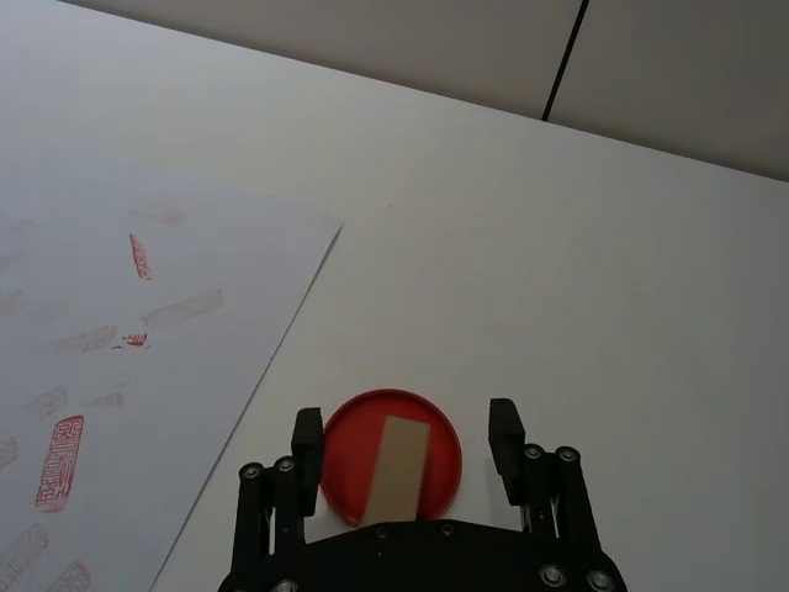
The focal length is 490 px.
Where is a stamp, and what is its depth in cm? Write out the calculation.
Location: (58, 469)
Opposite edges: (49, 512), (71, 417)
Size in pixels = √((71 − 49)² + (512 − 417)²) = 98 px
True size ≈ 4.2 cm
Depth = focal length × true size ÷ size in pixels = 490 × 4.2 ÷ 98 = 21.0 cm
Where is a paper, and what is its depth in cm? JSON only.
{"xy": [154, 286], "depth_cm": 27.6}
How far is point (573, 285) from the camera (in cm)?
30.0
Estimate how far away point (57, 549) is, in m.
0.197
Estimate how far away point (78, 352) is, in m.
0.249
